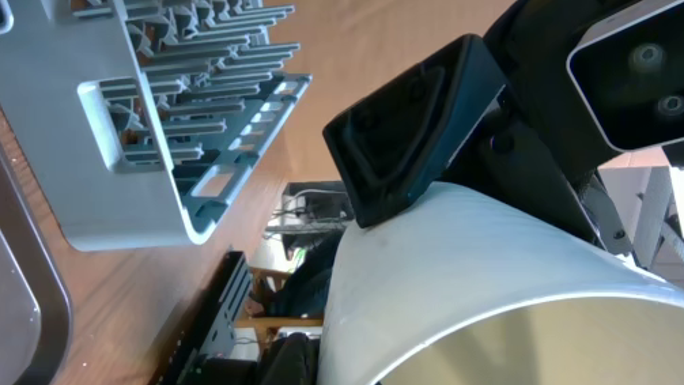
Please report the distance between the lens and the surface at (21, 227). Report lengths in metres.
0.276 metres.
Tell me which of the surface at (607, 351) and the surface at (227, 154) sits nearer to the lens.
The surface at (607, 351).
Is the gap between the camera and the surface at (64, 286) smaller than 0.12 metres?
No.
